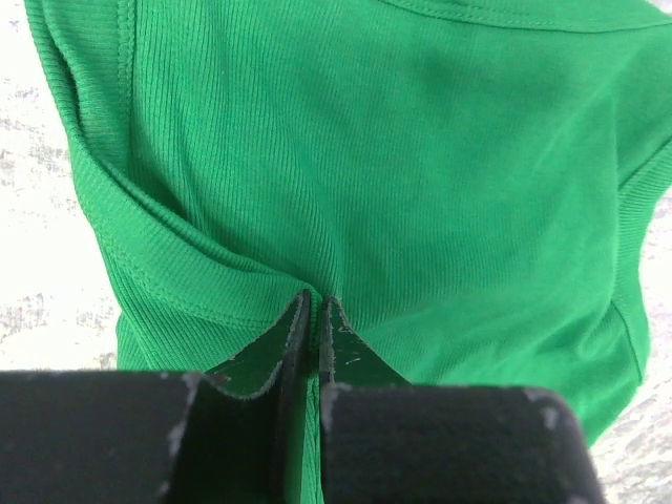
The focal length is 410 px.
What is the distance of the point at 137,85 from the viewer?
12.8cm

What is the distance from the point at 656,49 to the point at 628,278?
0.11 m

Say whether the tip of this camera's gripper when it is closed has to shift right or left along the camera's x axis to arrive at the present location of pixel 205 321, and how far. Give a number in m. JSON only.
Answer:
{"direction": "left", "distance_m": 0.042}

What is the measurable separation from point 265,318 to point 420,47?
0.11 metres

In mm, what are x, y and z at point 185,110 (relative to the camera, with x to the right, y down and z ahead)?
(-49, -47, 133)

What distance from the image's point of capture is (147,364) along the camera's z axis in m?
0.16

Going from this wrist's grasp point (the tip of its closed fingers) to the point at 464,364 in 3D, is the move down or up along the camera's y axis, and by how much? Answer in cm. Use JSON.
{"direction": "down", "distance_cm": 3.5}

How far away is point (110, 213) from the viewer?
0.14 meters

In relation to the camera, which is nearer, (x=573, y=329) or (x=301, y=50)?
(x=301, y=50)

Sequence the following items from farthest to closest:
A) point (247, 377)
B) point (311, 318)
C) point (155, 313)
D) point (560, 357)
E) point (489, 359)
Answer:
point (560, 357), point (489, 359), point (155, 313), point (311, 318), point (247, 377)

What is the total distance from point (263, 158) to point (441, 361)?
0.12 meters

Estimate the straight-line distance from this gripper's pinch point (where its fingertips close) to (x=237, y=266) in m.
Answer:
0.03

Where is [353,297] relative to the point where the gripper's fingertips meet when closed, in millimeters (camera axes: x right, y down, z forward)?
(13, -1, 14)

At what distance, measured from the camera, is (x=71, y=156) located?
128 millimetres

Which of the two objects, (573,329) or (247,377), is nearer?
(247,377)

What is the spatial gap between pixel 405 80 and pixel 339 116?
1.10 inches

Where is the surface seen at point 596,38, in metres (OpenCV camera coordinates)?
(0.101, -0.083, 0.156)

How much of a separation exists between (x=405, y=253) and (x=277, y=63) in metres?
0.08

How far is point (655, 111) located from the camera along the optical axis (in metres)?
0.18

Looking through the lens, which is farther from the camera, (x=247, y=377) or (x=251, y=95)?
(x=251, y=95)

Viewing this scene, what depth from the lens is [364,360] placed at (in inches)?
3.45

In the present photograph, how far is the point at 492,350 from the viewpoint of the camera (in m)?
0.20

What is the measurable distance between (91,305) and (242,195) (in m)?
0.07

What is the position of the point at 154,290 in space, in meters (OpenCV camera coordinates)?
(-0.063, 0.012, 0.143)

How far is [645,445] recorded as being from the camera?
0.29 meters

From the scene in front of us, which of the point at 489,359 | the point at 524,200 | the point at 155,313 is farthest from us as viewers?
the point at 489,359

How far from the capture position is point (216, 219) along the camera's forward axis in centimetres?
14.5
